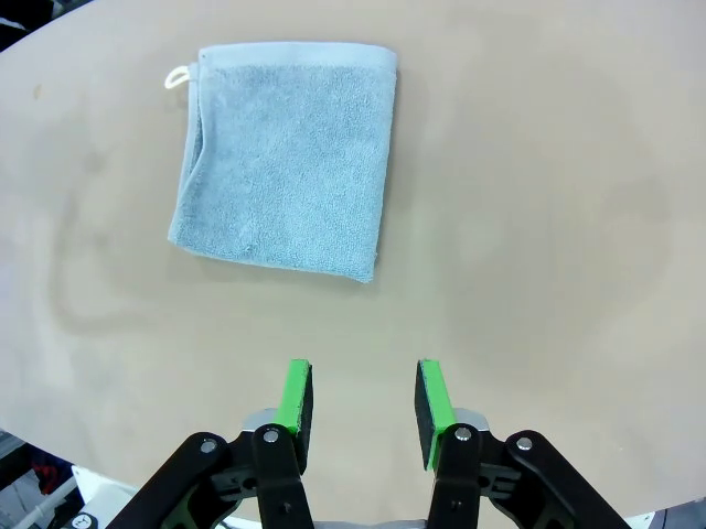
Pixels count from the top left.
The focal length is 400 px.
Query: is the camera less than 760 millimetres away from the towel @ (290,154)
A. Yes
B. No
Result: A
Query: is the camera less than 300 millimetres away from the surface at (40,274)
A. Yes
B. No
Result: B
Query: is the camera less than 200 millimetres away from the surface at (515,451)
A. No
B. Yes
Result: B
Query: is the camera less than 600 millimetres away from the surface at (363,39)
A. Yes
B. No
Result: A
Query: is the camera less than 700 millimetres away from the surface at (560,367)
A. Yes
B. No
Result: A
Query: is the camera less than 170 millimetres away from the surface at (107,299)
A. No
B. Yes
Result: A
